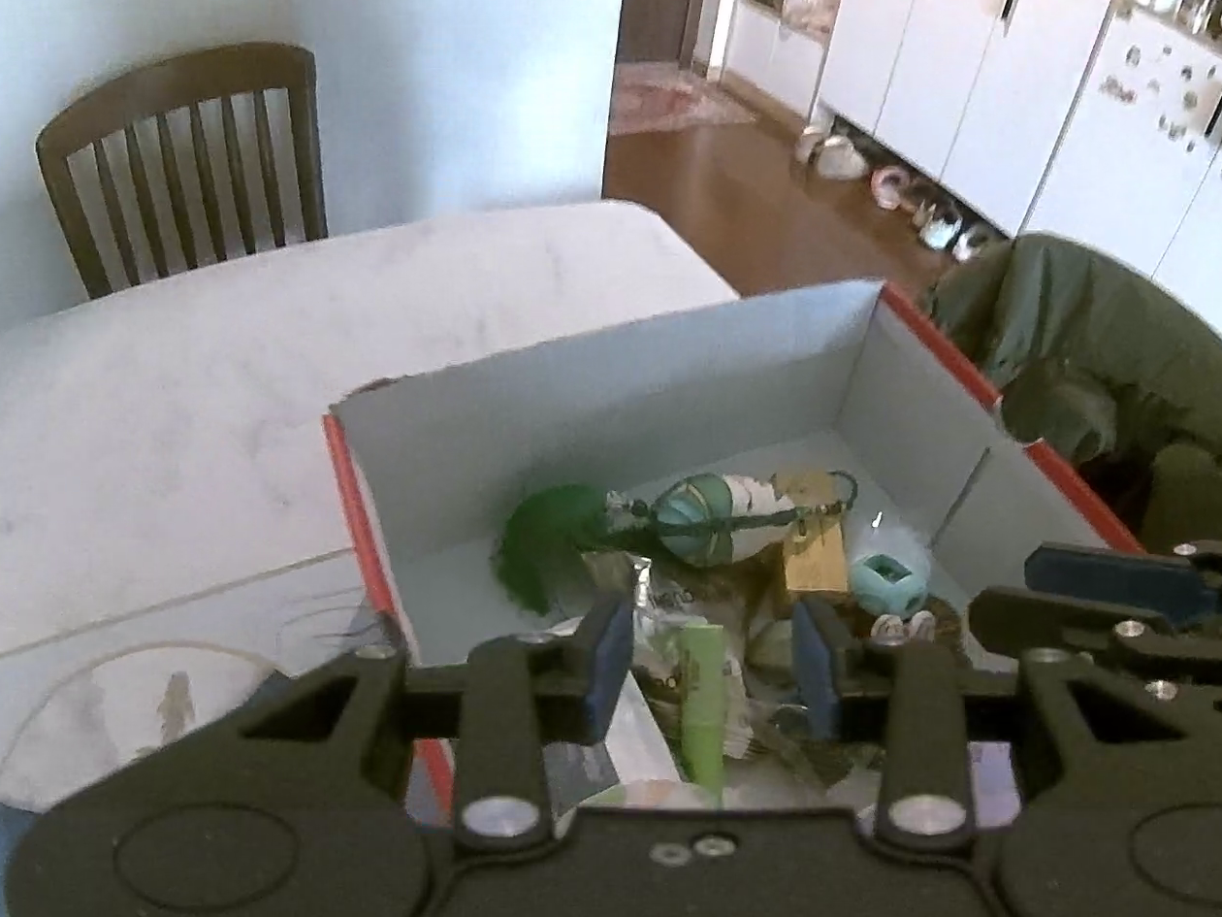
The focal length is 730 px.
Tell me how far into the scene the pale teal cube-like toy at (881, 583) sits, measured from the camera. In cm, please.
Looks like 31 centimetres.
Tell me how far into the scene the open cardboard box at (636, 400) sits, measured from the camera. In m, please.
Approximately 0.34 metres.
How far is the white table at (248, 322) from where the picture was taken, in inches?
Looks like 17 inches.
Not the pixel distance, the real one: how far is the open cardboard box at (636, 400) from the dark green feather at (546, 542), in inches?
About 3 inches, straight-line.
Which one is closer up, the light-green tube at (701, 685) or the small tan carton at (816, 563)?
The light-green tube is nearer.
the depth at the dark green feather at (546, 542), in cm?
The dark green feather at (546, 542) sits about 31 centimetres away.
